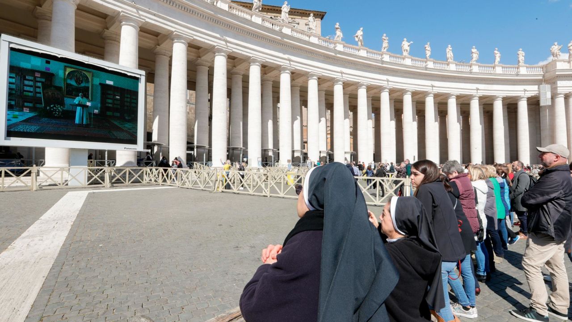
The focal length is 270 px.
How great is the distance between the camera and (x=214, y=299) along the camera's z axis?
3453 mm

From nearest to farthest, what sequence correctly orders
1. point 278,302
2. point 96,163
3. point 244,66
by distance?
point 278,302 < point 96,163 < point 244,66

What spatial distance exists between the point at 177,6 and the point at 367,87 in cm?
2144

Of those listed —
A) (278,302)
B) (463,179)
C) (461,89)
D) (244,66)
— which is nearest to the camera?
(278,302)

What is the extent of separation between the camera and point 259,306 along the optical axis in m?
1.36

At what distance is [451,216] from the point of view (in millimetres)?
2988

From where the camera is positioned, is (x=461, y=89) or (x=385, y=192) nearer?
(x=385, y=192)

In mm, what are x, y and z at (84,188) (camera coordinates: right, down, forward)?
(-10381, 1394, 14102)

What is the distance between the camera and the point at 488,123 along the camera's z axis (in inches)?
1681

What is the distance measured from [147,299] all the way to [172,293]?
30 cm

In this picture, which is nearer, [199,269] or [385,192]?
[199,269]

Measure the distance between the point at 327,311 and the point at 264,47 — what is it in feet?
84.1

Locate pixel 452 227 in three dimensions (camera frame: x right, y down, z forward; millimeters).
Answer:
(1812, 720, 2969)

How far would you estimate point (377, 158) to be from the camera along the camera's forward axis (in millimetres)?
40375

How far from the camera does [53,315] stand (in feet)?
9.93

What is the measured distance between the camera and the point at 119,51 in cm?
2061

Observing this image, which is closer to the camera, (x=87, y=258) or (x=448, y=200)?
(x=448, y=200)

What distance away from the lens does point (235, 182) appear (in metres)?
13.9

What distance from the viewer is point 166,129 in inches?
852

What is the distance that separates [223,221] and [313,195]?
6528 mm

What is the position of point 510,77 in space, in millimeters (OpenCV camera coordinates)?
(27581, -10312, 33656)

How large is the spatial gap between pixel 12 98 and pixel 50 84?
4.96ft

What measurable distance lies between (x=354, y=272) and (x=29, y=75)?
1655 centimetres
